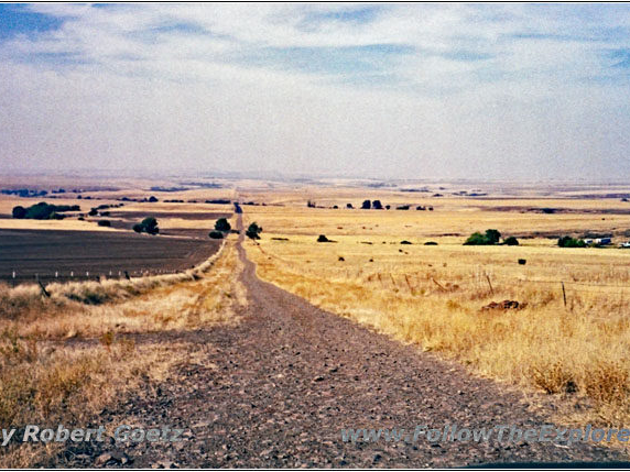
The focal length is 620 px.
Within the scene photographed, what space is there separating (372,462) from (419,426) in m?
1.23

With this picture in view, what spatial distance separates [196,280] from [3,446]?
34376 mm

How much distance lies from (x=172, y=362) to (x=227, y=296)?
15210mm

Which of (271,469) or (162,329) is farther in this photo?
(162,329)

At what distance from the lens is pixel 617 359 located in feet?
26.0

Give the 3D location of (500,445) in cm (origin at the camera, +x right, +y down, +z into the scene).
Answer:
(178, 201, 597)

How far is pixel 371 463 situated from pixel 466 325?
777 centimetres

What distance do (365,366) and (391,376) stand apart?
0.91 meters

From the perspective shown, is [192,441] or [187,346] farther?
[187,346]

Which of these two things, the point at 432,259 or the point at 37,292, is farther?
the point at 432,259

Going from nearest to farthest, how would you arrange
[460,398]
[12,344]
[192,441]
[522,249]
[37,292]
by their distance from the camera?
[192,441] < [460,398] < [12,344] < [37,292] < [522,249]

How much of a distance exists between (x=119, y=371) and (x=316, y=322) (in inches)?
312

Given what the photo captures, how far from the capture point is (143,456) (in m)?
5.85

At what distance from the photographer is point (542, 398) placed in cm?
758

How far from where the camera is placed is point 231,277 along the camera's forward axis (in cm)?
4061

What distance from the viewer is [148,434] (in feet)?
21.5

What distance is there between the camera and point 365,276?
113 ft

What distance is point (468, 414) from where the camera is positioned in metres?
7.11

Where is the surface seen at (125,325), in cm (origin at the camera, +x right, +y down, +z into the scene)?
(-503, 236, 1627)

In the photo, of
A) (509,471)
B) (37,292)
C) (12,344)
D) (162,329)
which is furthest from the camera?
(37,292)

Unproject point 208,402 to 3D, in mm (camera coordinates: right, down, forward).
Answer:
(-1364, 2133, 7902)

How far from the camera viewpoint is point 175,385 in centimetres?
890

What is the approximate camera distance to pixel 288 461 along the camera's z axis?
567 cm
